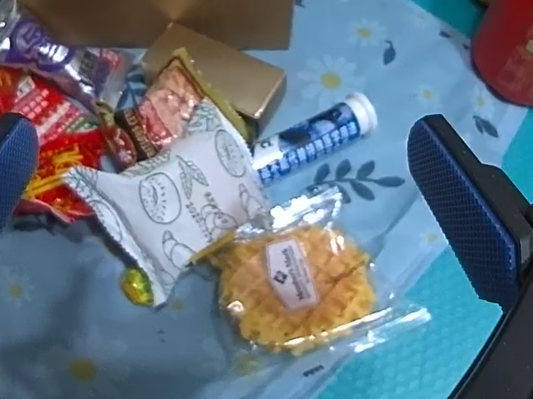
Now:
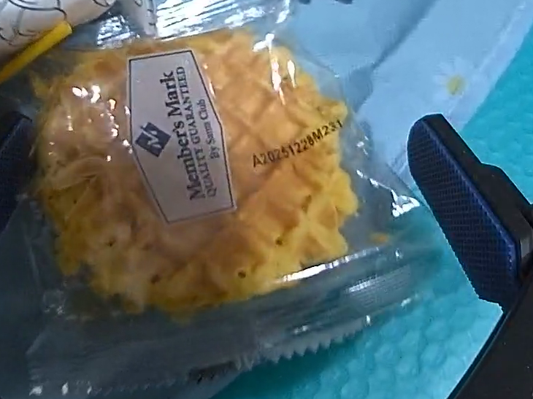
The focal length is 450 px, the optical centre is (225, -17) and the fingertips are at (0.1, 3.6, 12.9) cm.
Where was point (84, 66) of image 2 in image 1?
[241, 248]
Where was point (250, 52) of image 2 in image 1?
[320, 234]
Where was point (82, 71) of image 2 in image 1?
[240, 250]
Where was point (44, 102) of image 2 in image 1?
[225, 267]
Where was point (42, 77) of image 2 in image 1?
[220, 255]
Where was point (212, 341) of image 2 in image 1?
[311, 358]
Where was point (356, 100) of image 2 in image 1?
[375, 251]
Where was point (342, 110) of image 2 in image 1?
[367, 257]
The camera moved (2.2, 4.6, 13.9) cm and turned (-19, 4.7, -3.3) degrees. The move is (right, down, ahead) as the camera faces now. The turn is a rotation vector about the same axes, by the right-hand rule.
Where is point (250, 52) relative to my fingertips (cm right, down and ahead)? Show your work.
Match in image 1: (320, 234)
Lens distortion: too large to triangulate
Depth by eye ≈ 11.9 cm
Right of the camera = (x − centre x) × depth ÷ focal length = (250 − 225) × 11.9 ÷ 450 = 0.7 cm
Down from the camera = (y − centre y) × depth ÷ focal length = (52 − (-17)) × 11.9 ÷ 450 = 1.8 cm
From the fingertips = (right, down, depth) − fingertips = (0.7, 1.8, 11.9) − (0.1, 3.6, 12.9) = (0.6, -1.8, -1.0) cm
Would the fingertips close on that exact spot? no
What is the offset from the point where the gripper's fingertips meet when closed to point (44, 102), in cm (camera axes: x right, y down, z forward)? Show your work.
Match in image 1: (225, 267)
Lens distortion: too large to triangulate
Depth by eye ≈ 11.0 cm
Right of the camera ≈ -4.8 cm
Down from the camera ≈ 3.2 cm
From the fingertips = (right, down, depth) − fingertips = (-4.8, 3.2, 11.0) − (0.1, 3.6, 12.9) = (-4.9, -0.4, -1.9) cm
Would the fingertips close on that exact spot? maybe
